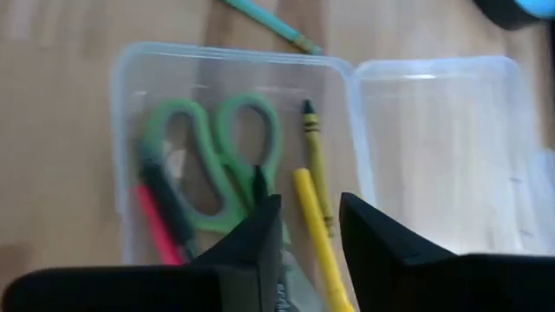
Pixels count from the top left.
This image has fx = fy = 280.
Query: The green-handled scissors at column 221, row 165 — depth in centimetres?
Result: About 15.3 centimeters.
Query: Which one is deeper in the image, the thin green crayon at column 314, row 160 or the pink pen at column 157, row 227?
Result: The thin green crayon.
Query: What depth would a depth sensor at the camera report for pixel column 336, row 164 in centimetres?
Result: About 19.2 centimeters.
Query: I'm trying to figure out if pixel column 176, row 118 or pixel column 408, row 34 is closer to the camera. Which?
Result: Pixel column 176, row 118.
Query: Tell me how far into the scene the yellow marker at column 320, row 229 sits, measured from the camera. In centimetres, please.
Result: About 16.0 centimeters.
Query: Pixel column 151, row 156 is how far from the camera in centimetres?
Result: About 14.1 centimeters.
